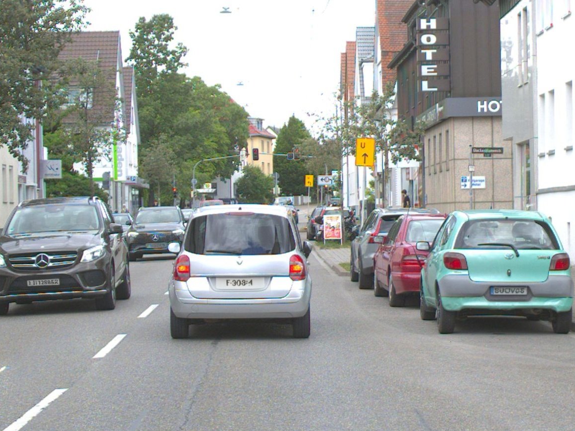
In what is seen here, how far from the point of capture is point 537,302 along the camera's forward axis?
20.2 meters

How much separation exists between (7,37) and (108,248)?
1416 centimetres

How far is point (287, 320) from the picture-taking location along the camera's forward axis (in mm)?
18978

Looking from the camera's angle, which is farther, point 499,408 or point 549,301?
point 549,301

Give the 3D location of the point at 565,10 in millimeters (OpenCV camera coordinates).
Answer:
(6163, -4519, 37578)

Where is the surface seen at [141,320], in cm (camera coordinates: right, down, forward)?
(-205, 147, 2388)

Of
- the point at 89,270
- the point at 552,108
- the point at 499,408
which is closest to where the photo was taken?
the point at 499,408

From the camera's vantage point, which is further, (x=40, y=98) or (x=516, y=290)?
(x=40, y=98)

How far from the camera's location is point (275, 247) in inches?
746

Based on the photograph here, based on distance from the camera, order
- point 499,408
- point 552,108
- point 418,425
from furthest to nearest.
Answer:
point 552,108 > point 499,408 > point 418,425

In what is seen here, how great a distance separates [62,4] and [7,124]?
3402mm

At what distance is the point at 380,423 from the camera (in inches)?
485

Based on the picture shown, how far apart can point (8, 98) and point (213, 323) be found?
2169 centimetres

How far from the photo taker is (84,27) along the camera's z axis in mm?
39232

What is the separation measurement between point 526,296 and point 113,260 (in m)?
8.18

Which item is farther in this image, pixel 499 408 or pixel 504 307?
pixel 504 307

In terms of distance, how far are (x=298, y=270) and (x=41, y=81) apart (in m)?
21.5

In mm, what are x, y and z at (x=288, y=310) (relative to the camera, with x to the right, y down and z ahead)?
(9, 1048, 18922)

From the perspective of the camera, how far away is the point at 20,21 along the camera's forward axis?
127 feet

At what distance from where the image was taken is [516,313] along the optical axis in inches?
794

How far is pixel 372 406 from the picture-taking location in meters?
13.7

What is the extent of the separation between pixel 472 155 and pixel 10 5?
845 inches

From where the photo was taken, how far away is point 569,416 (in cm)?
1285
